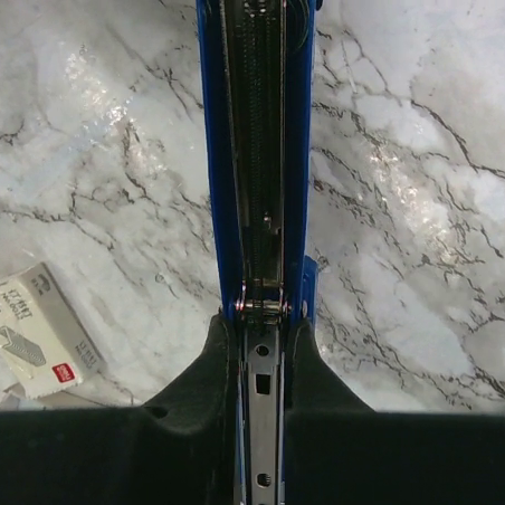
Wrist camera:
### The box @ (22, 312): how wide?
3.4 centimeters

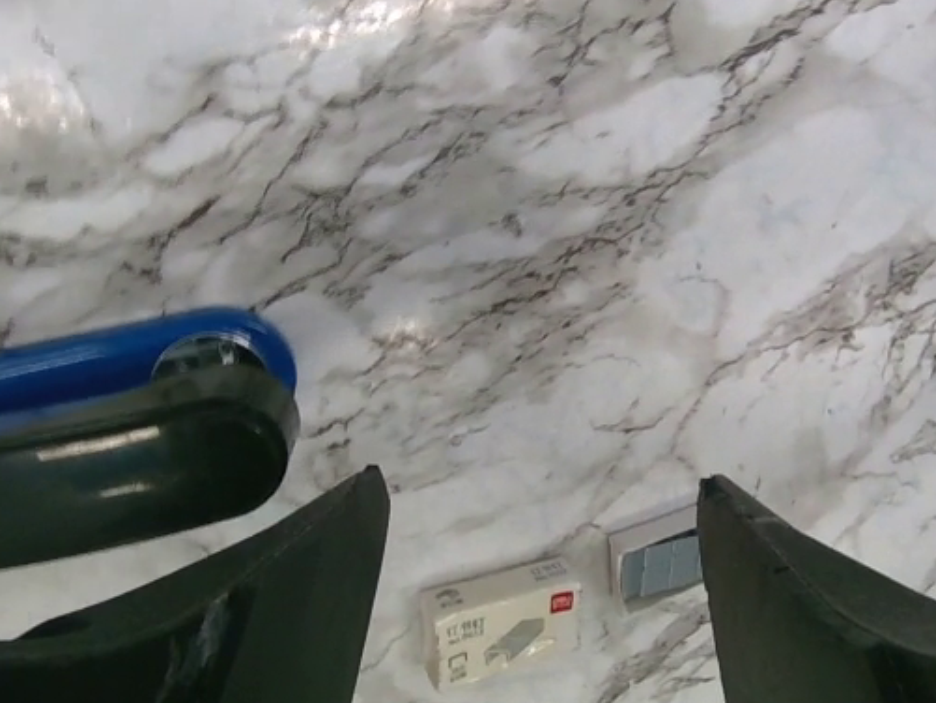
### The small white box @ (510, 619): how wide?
3.4 centimeters

